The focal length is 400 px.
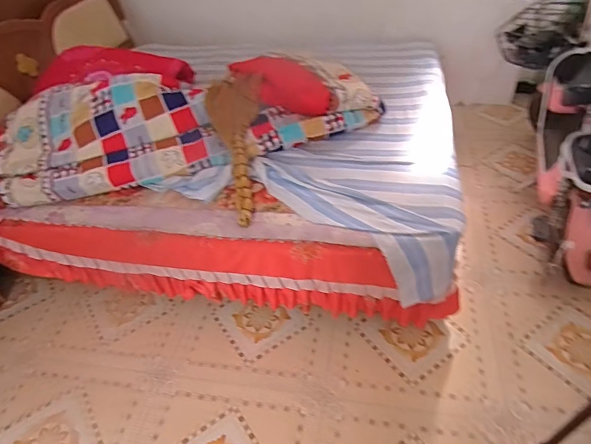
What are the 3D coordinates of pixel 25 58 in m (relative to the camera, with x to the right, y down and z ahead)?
(-1.339, -0.803, 2.082)

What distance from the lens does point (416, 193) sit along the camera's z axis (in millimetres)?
1333

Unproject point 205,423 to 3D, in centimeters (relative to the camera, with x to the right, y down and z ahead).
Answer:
(-28.9, 64.9, 125.7)

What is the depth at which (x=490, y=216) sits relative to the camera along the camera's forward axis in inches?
72.84

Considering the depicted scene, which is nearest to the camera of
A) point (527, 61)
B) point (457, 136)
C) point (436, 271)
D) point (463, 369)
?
point (436, 271)

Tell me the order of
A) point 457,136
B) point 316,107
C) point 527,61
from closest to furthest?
1. point 316,107
2. point 527,61
3. point 457,136

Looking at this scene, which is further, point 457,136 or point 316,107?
point 457,136

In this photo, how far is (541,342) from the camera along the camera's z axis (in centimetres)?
136.7

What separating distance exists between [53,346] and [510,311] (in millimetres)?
1739

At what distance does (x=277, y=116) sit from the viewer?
1.668 metres

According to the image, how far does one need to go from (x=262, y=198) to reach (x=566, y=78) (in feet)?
4.674

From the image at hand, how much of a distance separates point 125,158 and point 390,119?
1063 millimetres

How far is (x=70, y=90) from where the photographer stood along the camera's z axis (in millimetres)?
1678

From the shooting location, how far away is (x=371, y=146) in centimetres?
158.1

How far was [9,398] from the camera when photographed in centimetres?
135.9

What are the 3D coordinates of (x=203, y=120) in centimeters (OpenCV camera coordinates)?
(-36.5, -39.8, 163.8)

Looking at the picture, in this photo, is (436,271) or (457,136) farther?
(457,136)

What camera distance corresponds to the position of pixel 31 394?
1.372 metres

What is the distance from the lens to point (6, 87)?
2002 mm

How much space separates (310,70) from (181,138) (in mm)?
594

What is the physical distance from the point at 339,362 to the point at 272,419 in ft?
0.986

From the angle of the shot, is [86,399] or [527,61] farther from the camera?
[527,61]

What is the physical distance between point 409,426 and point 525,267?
86.2 cm
